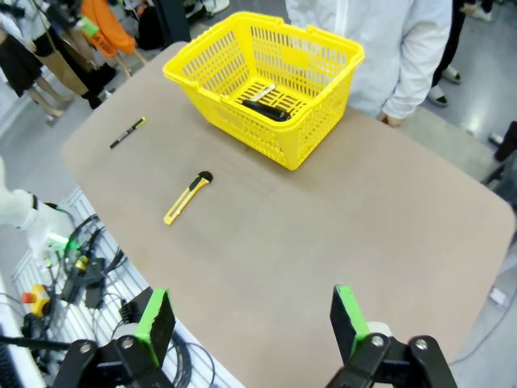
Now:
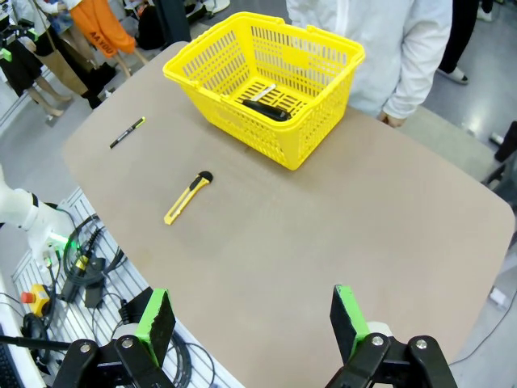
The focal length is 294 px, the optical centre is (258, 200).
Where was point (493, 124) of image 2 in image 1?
[492, 123]
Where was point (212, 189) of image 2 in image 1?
[212, 189]
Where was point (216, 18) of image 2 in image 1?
[215, 18]
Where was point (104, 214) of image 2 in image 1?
[104, 214]
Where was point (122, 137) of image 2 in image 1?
[122, 137]
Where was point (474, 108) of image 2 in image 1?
[473, 108]
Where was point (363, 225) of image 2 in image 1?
[363, 225]
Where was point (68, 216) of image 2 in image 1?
[68, 216]
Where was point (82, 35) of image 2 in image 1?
[82, 36]
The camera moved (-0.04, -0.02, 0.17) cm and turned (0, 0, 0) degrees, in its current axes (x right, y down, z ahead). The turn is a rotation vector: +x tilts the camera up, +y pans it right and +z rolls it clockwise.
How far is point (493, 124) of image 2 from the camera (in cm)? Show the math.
In image 1: (492, 123)
Lens distortion: too large to triangulate
Depth by eye: about 156.5 cm
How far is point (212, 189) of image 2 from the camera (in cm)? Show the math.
In image 1: (212, 189)
Lens distortion: small
Without the rotation = (212, 189) rotated by (0, 0, 0) degrees = (212, 189)
Disparity in x = 212 - 212 = 0 px, too small to triangulate
Depth by eye: about 62.2 cm
